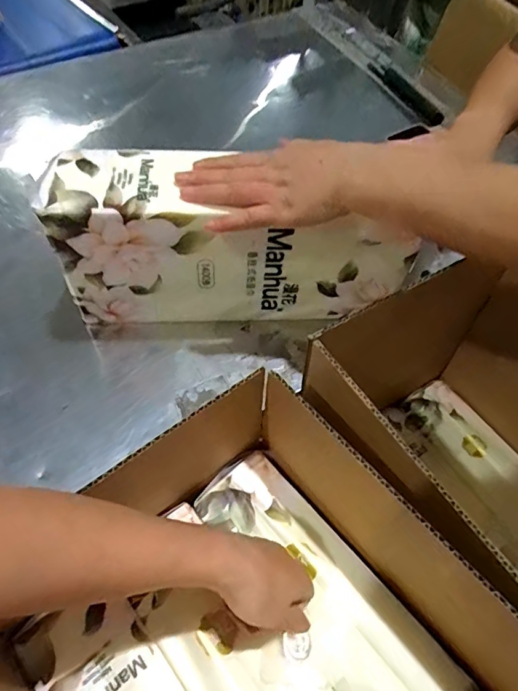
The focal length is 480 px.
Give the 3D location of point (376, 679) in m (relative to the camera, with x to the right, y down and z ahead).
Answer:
(0.094, 0.267, 0.384)

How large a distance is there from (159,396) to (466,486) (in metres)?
0.428

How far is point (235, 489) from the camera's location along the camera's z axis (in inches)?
18.22

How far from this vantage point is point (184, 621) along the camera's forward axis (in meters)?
0.401

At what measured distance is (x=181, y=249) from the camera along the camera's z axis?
0.439 meters

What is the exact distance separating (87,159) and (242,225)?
6.39 inches

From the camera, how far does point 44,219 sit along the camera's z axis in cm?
40.9

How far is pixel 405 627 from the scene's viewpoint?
409 mm

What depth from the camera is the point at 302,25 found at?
91.0cm

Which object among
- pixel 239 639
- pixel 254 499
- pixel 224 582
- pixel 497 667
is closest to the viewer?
pixel 224 582

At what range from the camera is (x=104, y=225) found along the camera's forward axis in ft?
1.358

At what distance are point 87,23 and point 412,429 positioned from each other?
1189 millimetres

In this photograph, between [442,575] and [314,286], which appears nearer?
[442,575]

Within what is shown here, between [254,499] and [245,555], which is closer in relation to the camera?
[245,555]

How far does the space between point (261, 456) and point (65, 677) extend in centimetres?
23.8

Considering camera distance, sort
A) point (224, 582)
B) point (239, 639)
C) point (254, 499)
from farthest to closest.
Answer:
point (254, 499) > point (239, 639) > point (224, 582)

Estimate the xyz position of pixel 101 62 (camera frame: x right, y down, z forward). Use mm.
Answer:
(-270, -483, 820)

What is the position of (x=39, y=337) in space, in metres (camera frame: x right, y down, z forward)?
(-0.239, -0.009, 0.521)

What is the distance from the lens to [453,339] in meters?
0.625

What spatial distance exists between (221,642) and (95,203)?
381 mm

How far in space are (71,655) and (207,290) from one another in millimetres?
337

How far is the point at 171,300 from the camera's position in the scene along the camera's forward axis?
1.655 ft
